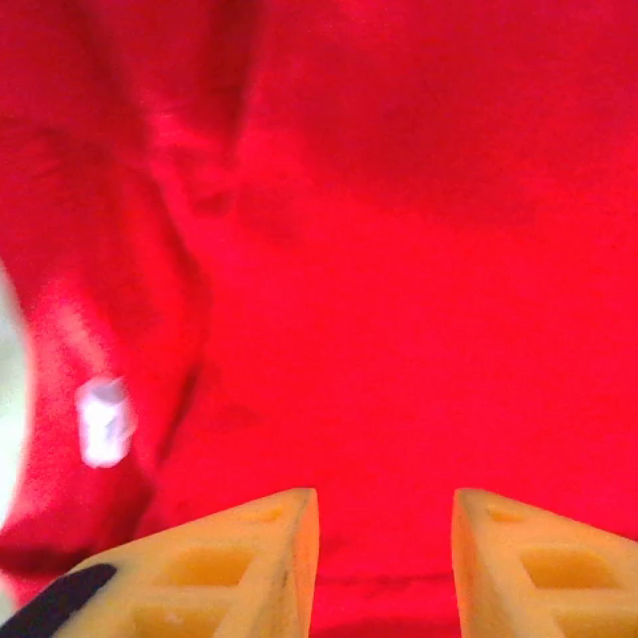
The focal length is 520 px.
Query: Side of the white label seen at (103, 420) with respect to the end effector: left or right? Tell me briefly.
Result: With the gripper as reference, the white label seen at (103, 420) sits to the left.
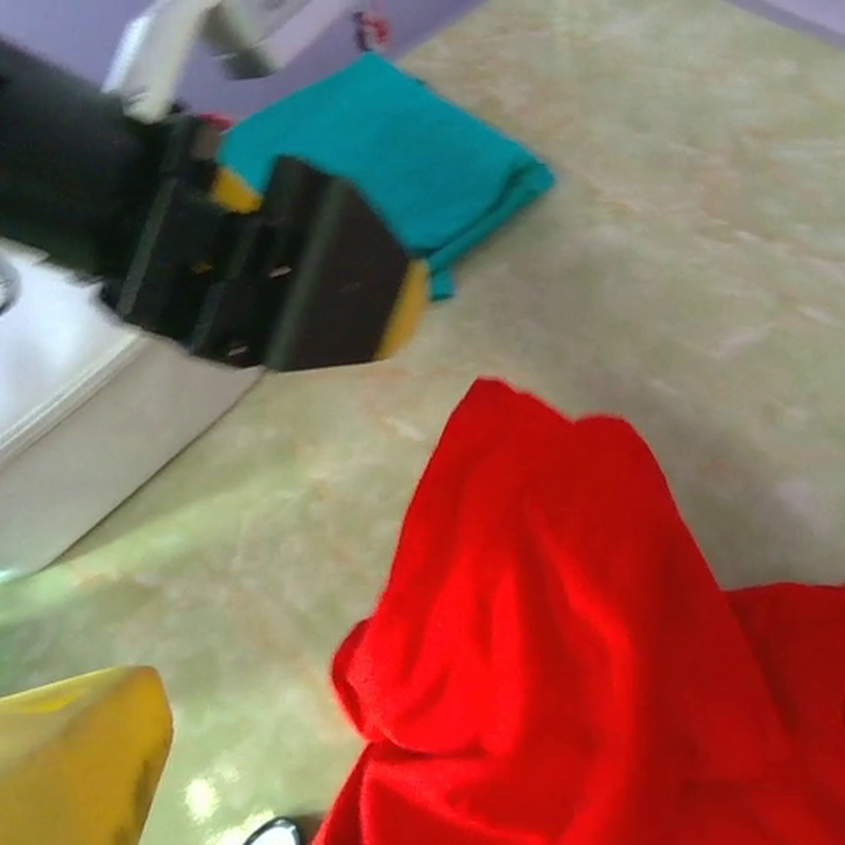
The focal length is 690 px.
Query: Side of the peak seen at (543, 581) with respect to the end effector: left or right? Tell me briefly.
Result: With the gripper as reference, the peak seen at (543, 581) sits to the right.
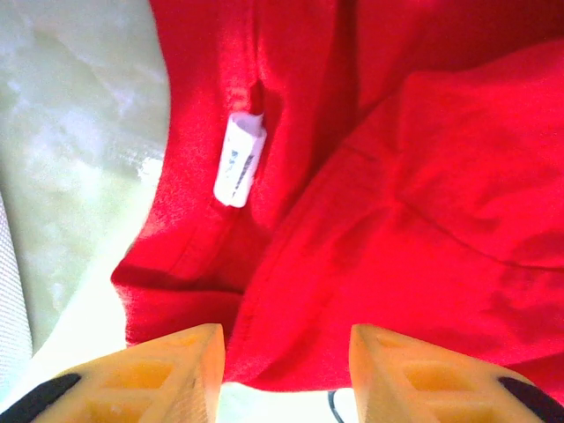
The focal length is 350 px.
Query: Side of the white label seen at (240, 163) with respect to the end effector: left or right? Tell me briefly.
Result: With the gripper as reference, the white label seen at (240, 163) sits to the left.
